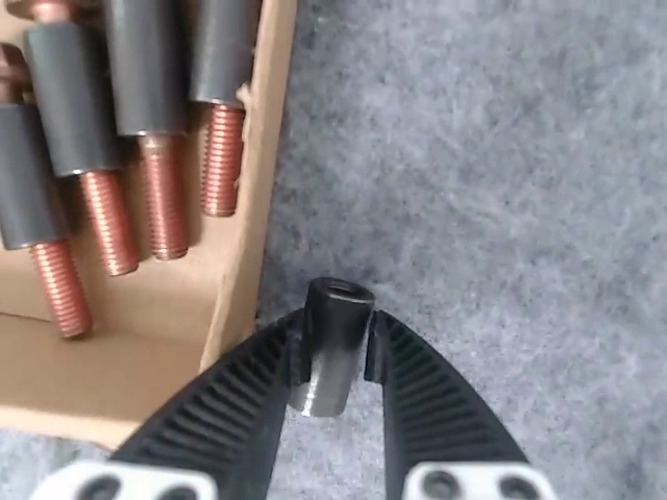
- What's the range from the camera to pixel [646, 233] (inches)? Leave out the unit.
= 5.1
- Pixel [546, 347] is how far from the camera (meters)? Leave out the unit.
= 0.134
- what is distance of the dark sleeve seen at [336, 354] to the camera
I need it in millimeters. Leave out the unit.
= 120
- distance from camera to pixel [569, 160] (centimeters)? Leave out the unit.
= 12.7
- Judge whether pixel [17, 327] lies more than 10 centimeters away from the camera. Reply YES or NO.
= YES
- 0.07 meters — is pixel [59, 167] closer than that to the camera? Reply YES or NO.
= NO
